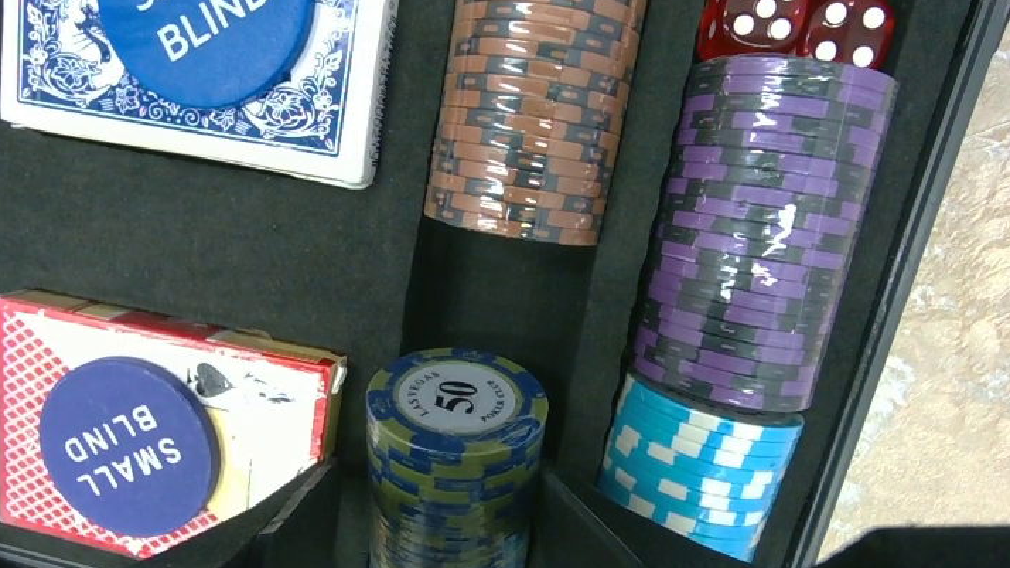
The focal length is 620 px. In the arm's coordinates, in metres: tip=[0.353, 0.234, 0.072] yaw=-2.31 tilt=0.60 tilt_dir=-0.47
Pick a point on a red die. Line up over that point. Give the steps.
Red die: at (852, 21)
Spot straight below the gripper: (435, 470)
Error right in the picture: about 0.087 m
Error up in the picture: about 0.099 m
Picture right, in the arm's axes = (cos(yaw), sin(yaw)) = (cos(-2.31), sin(-2.31)) = (-0.674, -0.739)
Picture up, in the arm's axes = (-sin(yaw), cos(yaw)) = (0.739, -0.674)
Move = error right * picture right + error up * picture up = 0.087 * (-0.674, -0.739) + 0.099 * (0.739, -0.674) = (0.015, -0.131) m
Goal = tip + move = (0.353, 0.234) + (0.015, -0.131) = (0.368, 0.103) m
Length of the move = sqrt(0.015^2 + (-0.131)^2) = 0.132 m
Lined up before moving (within 0.02 m)? 0.132 >= 0.02, so no
